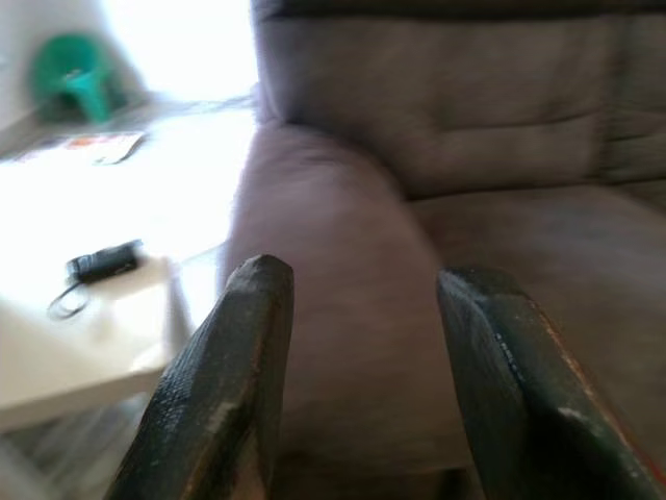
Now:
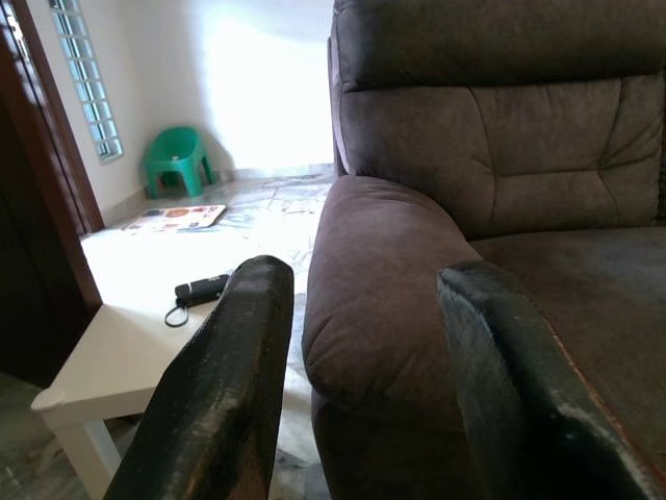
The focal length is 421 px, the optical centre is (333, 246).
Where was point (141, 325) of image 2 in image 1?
[25, 311]
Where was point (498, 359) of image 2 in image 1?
on the gripper
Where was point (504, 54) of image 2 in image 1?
out of view
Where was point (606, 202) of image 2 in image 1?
[547, 159]
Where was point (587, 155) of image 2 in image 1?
[533, 107]
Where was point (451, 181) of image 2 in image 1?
[389, 136]
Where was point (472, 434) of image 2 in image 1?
on the gripper
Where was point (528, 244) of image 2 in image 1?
[468, 208]
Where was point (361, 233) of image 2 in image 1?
[284, 218]
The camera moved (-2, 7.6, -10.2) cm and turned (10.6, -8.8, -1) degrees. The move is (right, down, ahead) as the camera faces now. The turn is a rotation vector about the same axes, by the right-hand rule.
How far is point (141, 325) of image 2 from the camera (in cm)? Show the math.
Match in image 1: (25, 311)
Lens distortion: small
With the camera's turn undone = (25, 311) rotated by (-10.6, 8.8, 1) degrees = (103, 379)
Disparity in y = 379 - 325 = 54 px
Pixels from centre = 379 - 246 = 133 px
Depth = (focal length * move down - pixels from centre * move ahead) / disparity = (421 * 7.6 - 133 * (-10.2)) / 54 = (3199.6 - (-1356.6)) / 54 = 4556.2 / 54 = 84.4 cm
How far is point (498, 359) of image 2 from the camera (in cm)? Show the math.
Match in image 1: it moves with the camera, so can't triangulate
Estimated depth ~ 6.5 cm
